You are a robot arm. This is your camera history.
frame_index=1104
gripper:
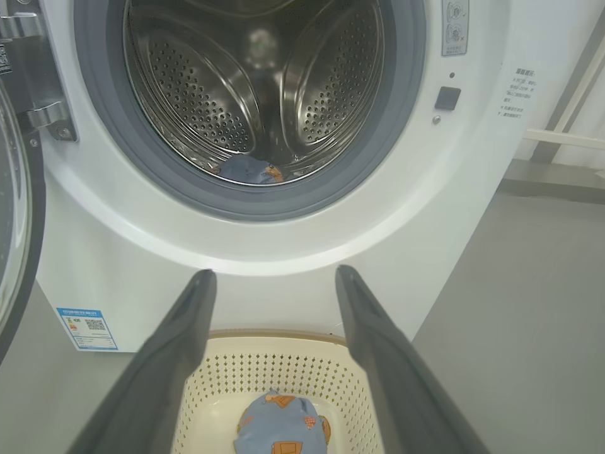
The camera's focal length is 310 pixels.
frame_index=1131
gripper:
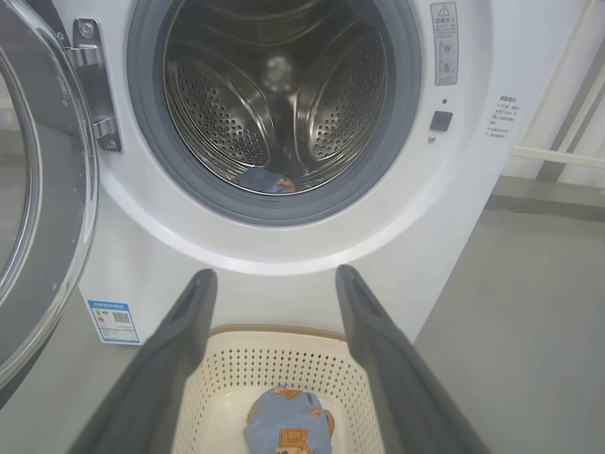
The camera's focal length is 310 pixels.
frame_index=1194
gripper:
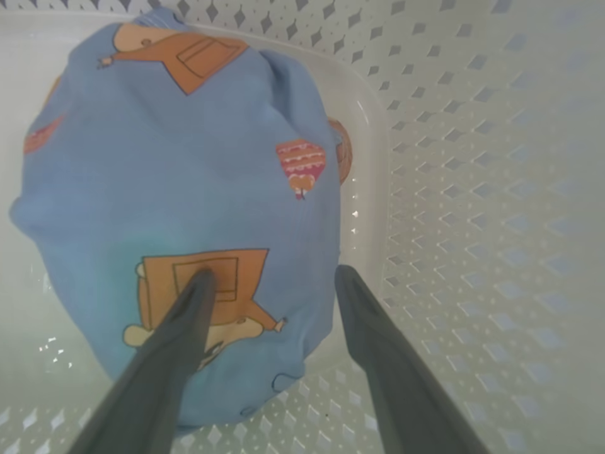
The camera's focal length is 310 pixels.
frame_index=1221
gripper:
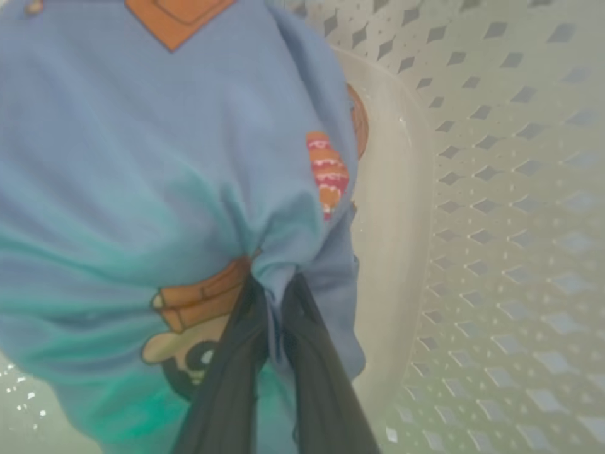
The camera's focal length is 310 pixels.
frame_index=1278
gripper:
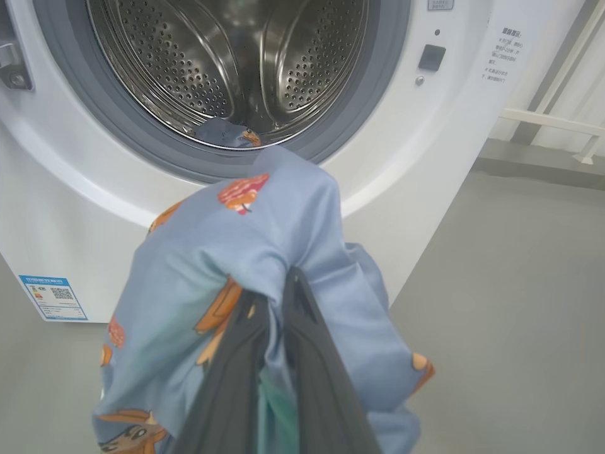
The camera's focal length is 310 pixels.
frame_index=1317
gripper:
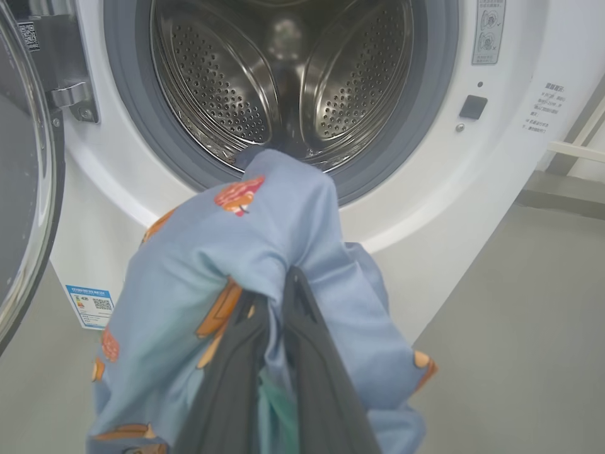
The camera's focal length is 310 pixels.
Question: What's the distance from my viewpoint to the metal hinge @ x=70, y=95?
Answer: approx. 27.9 centimetres

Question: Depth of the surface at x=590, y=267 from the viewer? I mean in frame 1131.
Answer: approx. 101.6 centimetres

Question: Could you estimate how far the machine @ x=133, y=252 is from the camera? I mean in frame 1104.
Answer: approx. 37.9 centimetres

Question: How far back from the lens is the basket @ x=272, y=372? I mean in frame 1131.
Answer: approx. 51.4 centimetres

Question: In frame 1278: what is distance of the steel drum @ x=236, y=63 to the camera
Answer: approx. 59.9 centimetres

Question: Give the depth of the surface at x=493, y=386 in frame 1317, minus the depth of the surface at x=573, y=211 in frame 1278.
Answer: -59.3 centimetres

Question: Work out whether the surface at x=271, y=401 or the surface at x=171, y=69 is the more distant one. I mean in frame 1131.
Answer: the surface at x=271, y=401

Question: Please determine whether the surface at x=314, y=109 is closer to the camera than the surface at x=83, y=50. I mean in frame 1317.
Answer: no

